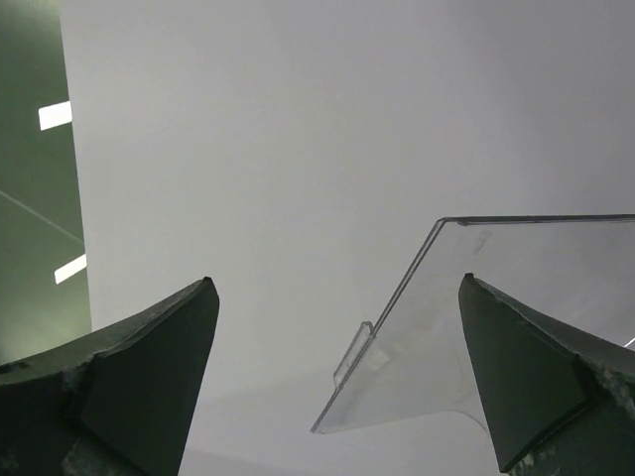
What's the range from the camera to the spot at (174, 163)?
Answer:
That's 466 mm.
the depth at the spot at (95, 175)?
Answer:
It's roughly 538 mm from the lens.
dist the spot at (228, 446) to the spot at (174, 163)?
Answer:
It's about 509 mm.
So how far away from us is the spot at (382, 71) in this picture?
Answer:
That's 319 mm.
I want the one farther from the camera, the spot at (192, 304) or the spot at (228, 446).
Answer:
The spot at (228, 446), it's more distant.
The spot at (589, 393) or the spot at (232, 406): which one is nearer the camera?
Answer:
The spot at (589, 393) is in front.
